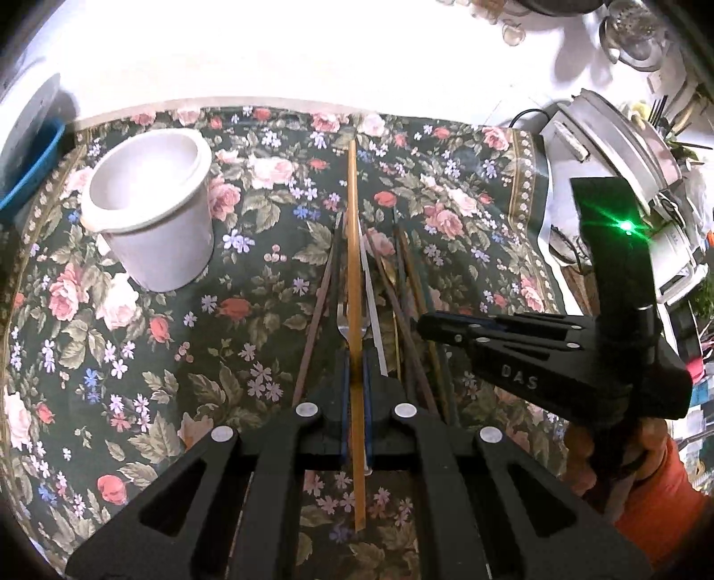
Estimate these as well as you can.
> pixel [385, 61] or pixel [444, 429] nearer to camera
Pixel [444, 429]
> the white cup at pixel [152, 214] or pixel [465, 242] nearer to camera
The white cup at pixel [152, 214]
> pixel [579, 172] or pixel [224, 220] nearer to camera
Pixel [224, 220]
